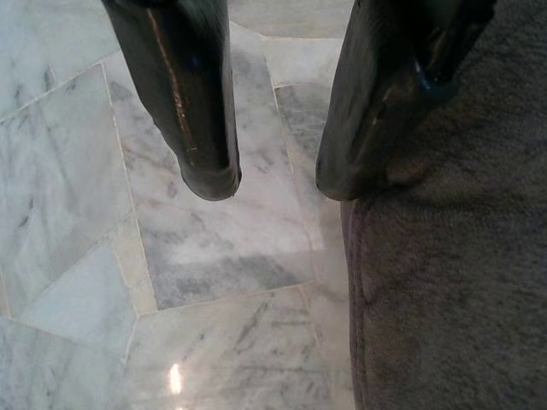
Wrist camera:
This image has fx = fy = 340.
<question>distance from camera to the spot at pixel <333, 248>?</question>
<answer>614 mm</answer>
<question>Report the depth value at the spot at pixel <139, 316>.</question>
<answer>665 mm</answer>
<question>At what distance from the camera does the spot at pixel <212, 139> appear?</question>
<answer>65 mm</answer>
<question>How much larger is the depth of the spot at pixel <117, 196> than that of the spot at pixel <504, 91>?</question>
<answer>596 mm</answer>
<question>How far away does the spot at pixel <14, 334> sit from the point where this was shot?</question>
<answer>707 mm</answer>
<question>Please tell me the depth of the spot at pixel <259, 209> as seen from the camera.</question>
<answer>630 mm</answer>
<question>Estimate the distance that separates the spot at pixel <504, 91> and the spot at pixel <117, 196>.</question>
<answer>699 mm</answer>
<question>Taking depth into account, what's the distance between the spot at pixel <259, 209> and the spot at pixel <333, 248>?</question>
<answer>154 mm</answer>
